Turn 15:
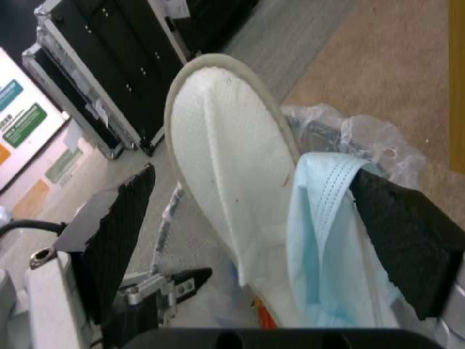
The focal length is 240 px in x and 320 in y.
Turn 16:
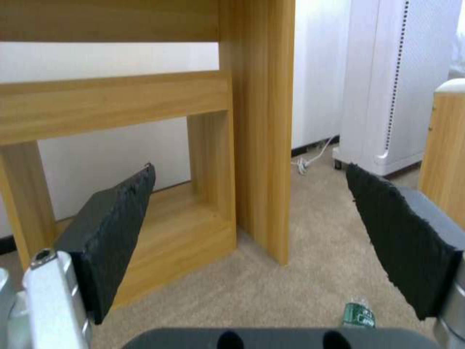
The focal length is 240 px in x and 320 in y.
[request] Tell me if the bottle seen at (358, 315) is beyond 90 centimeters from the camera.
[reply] Nope.
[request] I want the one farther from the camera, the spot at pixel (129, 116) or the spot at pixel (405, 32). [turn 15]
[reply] spot at pixel (129, 116)
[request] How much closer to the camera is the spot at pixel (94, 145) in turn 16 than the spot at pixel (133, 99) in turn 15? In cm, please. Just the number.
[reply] 35
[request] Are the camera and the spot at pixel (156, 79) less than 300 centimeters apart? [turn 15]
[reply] Yep.
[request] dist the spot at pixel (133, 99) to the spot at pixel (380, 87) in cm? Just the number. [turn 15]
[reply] 121
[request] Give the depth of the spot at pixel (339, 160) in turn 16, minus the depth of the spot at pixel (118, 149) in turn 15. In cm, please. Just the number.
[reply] -38
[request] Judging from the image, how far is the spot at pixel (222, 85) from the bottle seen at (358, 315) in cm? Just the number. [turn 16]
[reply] 58
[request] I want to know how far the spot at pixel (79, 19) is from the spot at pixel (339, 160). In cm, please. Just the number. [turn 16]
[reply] 134
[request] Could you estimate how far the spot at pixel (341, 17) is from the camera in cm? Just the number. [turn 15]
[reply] 104
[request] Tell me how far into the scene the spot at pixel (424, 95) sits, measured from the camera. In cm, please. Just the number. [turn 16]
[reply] 121
